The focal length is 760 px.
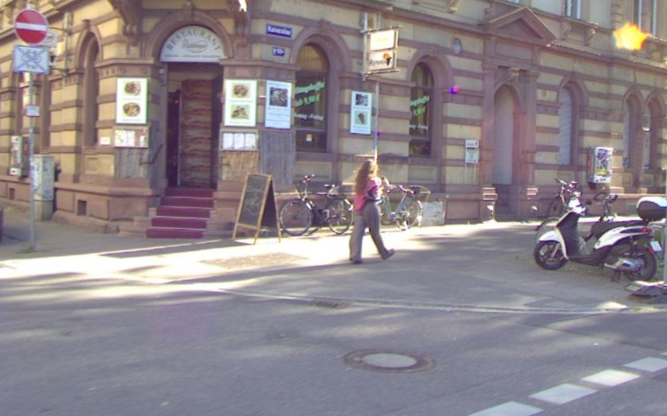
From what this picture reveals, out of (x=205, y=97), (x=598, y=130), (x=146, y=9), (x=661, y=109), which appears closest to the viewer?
(x=146, y=9)

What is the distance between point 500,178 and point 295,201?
331 inches

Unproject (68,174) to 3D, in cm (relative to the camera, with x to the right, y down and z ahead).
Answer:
(-604, -73, 1711)

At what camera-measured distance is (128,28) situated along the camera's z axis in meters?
14.7

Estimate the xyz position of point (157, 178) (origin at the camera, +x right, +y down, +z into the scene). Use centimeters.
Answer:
(-361, -58, 1545)

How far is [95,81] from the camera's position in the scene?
16.9 meters

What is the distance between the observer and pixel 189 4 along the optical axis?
48.5 feet

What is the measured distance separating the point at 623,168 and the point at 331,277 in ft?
55.6

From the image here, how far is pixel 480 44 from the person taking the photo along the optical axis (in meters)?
19.6

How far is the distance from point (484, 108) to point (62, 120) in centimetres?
1045

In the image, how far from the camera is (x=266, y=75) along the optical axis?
14881mm

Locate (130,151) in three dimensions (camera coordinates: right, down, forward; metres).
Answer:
(-4.07, -1.09, 15.04)

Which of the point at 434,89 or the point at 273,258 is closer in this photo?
the point at 273,258

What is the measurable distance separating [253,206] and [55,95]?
7.42m

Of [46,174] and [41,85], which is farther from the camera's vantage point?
[41,85]

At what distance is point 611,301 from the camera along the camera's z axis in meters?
9.21

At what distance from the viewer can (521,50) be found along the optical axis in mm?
20509

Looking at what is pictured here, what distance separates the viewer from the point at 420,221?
717 inches

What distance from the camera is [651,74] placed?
25377 mm

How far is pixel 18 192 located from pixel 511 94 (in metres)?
13.9

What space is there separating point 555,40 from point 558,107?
1.87 meters

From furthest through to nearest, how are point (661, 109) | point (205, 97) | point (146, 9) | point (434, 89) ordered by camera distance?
1. point (661, 109)
2. point (434, 89)
3. point (205, 97)
4. point (146, 9)

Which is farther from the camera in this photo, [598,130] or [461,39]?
[598,130]
